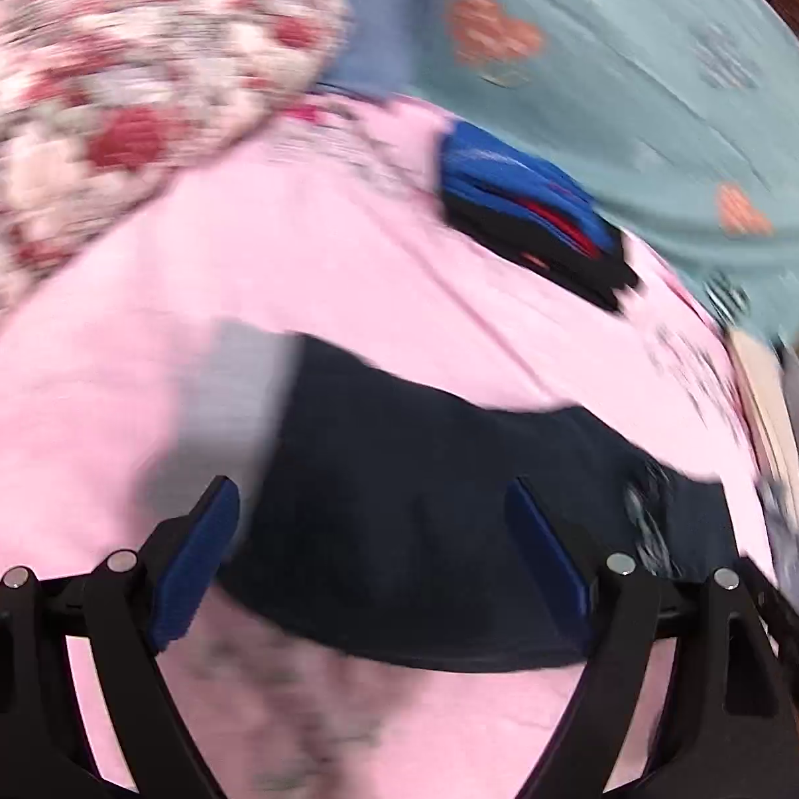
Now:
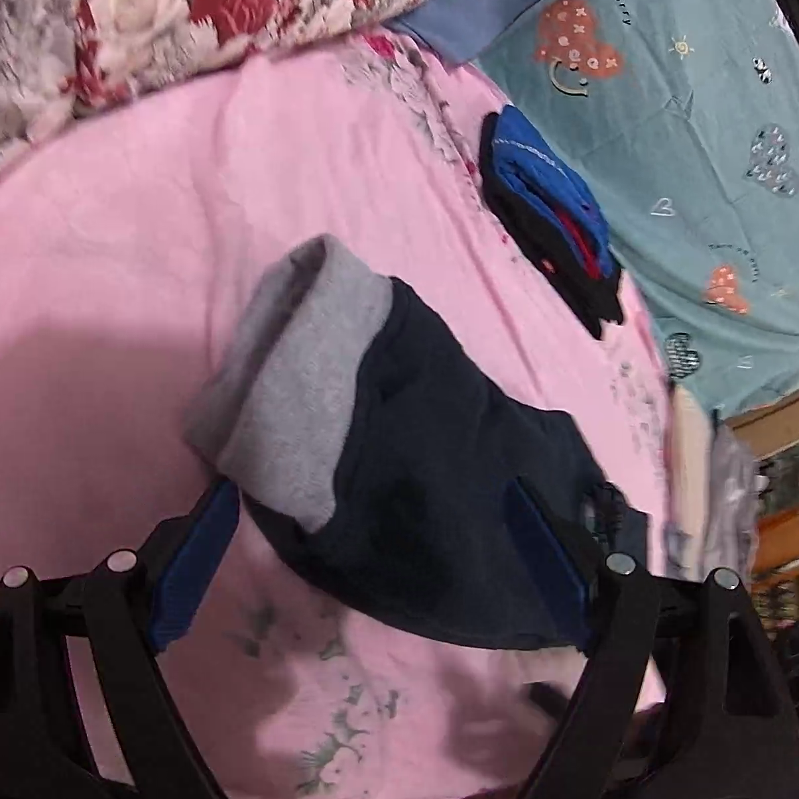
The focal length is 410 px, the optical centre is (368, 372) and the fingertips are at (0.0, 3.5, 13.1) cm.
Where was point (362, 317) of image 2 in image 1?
[258, 378]
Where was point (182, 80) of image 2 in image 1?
[120, 218]
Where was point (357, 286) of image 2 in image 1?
[248, 353]
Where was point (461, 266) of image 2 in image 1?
[426, 296]
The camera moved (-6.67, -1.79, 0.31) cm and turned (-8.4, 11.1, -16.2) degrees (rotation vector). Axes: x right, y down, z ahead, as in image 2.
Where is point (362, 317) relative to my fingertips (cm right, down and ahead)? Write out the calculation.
In image 1: (258, 378)
Lens distortion: small
Without the rotation = (258, 378) rotated by (8.4, -11.1, 16.2) degrees = (177, 271)
Shift in x = 177 - 362 = -185 px
Pixels from centre = 177 - 368 = -191 px
Depth = (focal length * move right - pixels from centre * move ahead) / shift = (410 * (-6.67) - (-191) * 0.31) / (-185) = (-2734.7 - (-59.21)) / (-185) = -2675.49 / (-185) = 14.5 cm
Right of the camera = (x - centre x) * depth / focal length = (362 - 368) * 14.5 / 410 = -0.2 cm
Down from the camera = (y - centre y) * depth / focal length = (317 - 372) * 14.5 / 410 = -1.9 cm
Offset = (right, down, depth) - fingertips = (-0.2, -1.9, 14.5) - (0.0, 3.5, 13.1) = (-0.2, -5.4, 1.4) cm
If I closed now, would that point be between the fingertips? no
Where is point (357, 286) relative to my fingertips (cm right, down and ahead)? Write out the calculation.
In image 1: (248, 353)
Lens distortion: small
Without the rotation = (248, 353) rotated by (8.4, -11.1, 16.2) degrees = (173, 240)
Shift in x = 173 - 357 = -184 px
Pixels from centre = 173 - 368 = -195 px
Depth = (focal length * move right - pixels from centre * move ahead) / shift = (410 * (-6.67) - (-195) * 0.31) / (-184) = (-2734.7 - (-60.45)) / (-184) = -2674.25 / (-184) = 14.5 cm
Right of the camera = (x - centre x) * depth / focal length = (357 - 368) * 14.5 / 410 = -0.4 cm
Down from the camera = (y - centre y) * depth / focal length = (286 - 372) * 14.5 / 410 = -3.0 cm
Offset = (right, down, depth) - fingertips = (-0.4, -3.0, 14.5) - (0.0, 3.5, 13.1) = (-0.4, -6.5, 1.4) cm
If I closed now, would that point be between the fingertips? no
